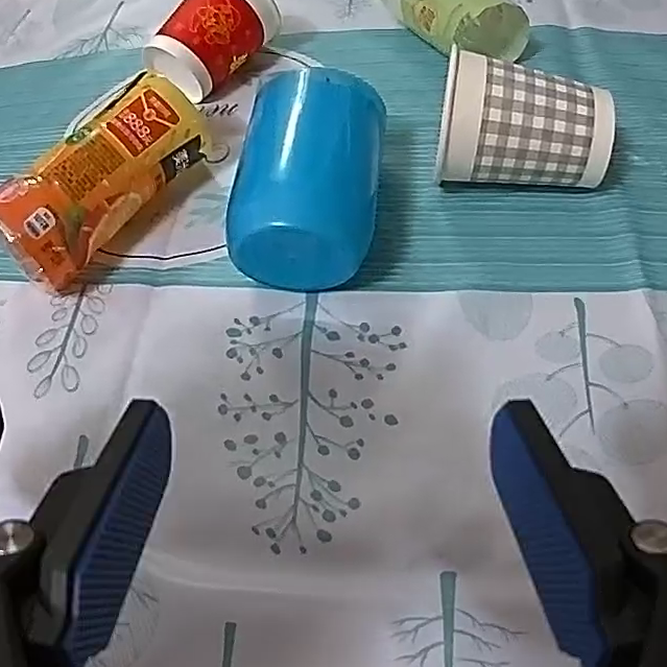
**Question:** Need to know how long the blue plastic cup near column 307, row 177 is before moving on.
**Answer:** ~11.2 centimeters.

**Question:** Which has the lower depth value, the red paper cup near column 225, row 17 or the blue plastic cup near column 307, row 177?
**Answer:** The blue plastic cup.

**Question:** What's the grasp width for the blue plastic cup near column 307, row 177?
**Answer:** ~6.5 centimeters.

